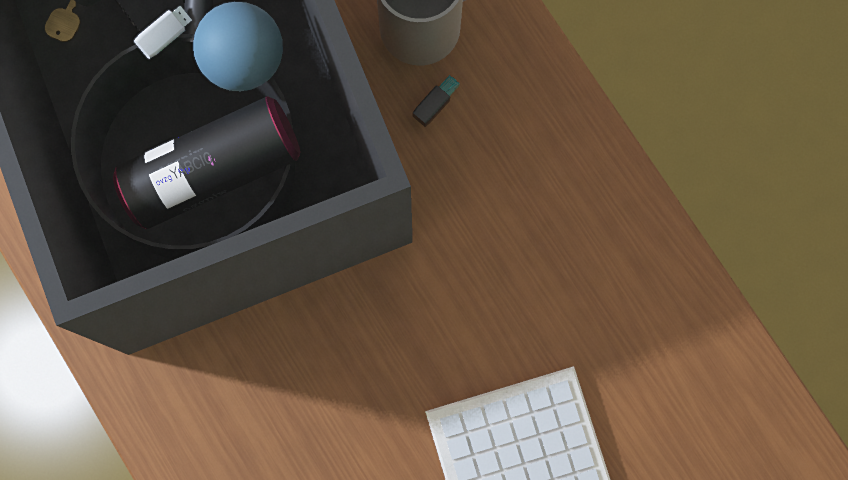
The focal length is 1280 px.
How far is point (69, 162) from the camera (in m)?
1.09
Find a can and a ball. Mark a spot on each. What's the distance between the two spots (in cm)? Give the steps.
Can: at (206, 163), depth ≈ 94.5 cm
Ball: at (238, 46), depth ≈ 93.5 cm
Gap in the image plane ≈ 8.8 cm
Depth gap = 94.5 − 93.5 = 1.0 cm
Total distance = √(gap in the image plane² + depth gap²) = √(8.8² + 1.0²) = 8.9 cm
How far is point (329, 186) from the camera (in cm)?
111.4
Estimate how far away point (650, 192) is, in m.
1.12
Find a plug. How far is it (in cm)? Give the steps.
Pixel: (162, 32)
Edge pixels: (141, 50), (185, 13)
Size in pixels = √((185 − 141)² + (50 − 13)²) = 57 px
Actual size ≈ 4.6 cm
Depth = focal length × actual size / size in pixels = 1280 × 4.6 / 57 = 103.3 cm
